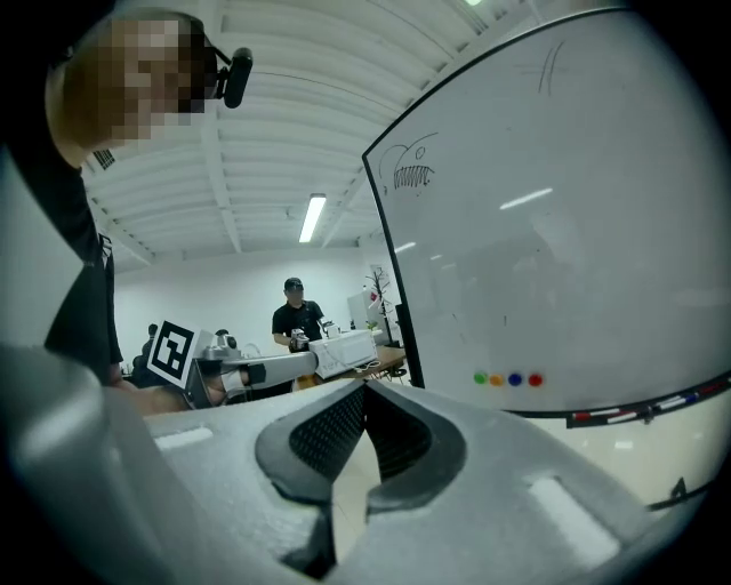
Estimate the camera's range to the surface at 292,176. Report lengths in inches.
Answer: Roughly 69.0 inches from the viewpoint.
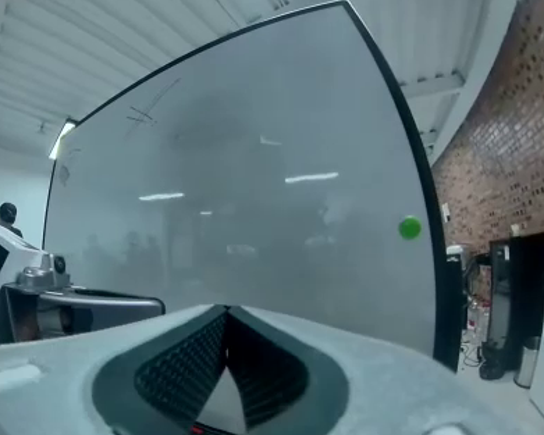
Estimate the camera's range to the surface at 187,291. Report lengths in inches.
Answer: Roughly 14.1 inches from the viewpoint.
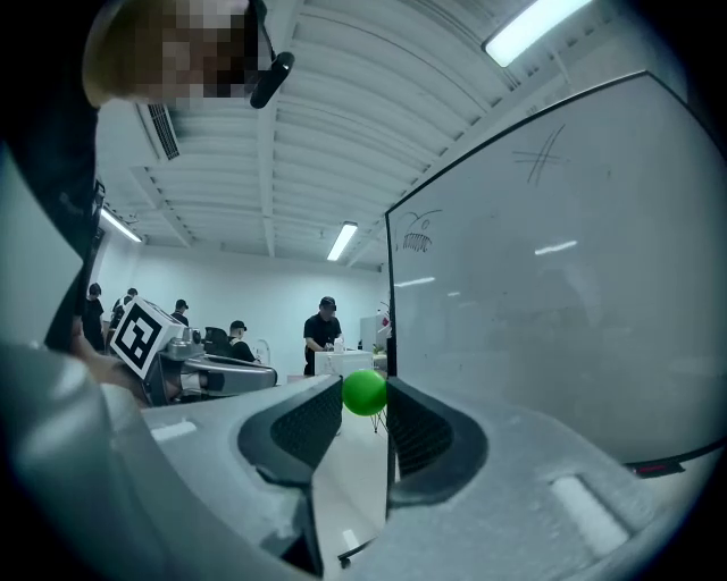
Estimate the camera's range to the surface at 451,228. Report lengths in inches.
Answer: Roughly 19.0 inches from the viewpoint.
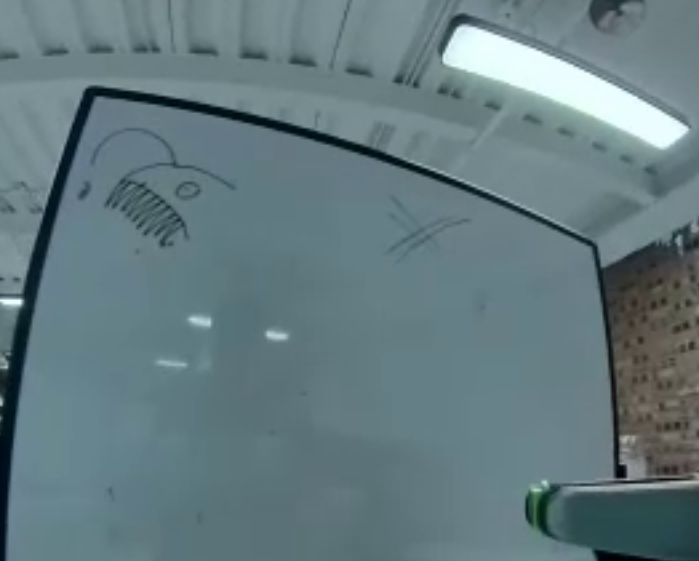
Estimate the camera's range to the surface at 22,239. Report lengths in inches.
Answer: Roughly 109.6 inches from the viewpoint.
